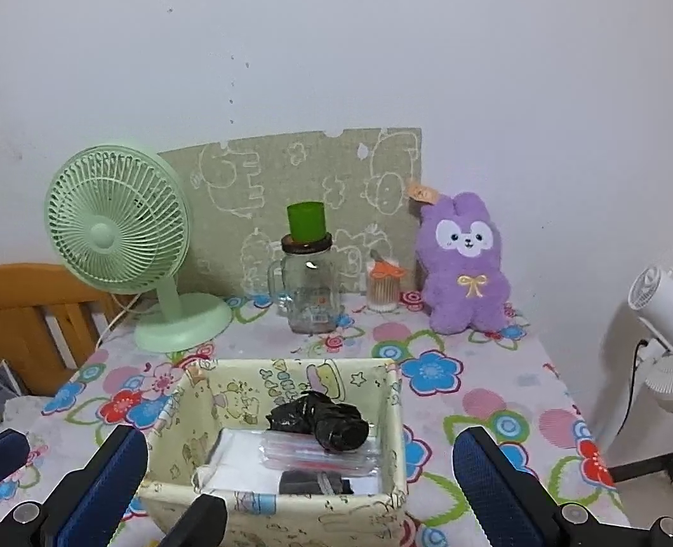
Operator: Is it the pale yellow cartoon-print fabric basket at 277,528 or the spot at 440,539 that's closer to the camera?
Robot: It looks like the pale yellow cartoon-print fabric basket at 277,528 is nearer.
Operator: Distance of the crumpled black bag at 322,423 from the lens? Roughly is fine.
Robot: That's 308mm.
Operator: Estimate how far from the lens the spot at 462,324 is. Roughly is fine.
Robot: The camera is 541mm from the spot at 462,324.
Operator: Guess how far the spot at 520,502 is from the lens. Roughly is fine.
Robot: Maybe 70mm.
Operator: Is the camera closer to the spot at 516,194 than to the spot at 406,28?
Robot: No
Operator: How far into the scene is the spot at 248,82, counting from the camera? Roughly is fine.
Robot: About 568mm from the camera.
